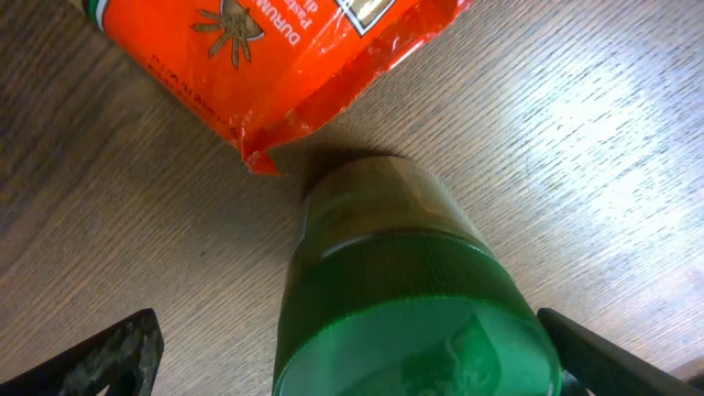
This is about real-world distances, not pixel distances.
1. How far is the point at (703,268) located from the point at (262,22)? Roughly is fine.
Around 0.23 m, point to point.
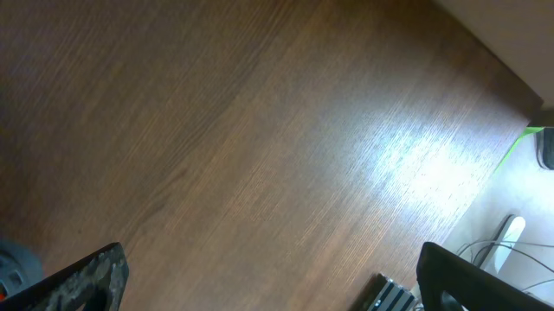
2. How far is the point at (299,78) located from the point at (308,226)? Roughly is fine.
Around 0.20 m, point to point.
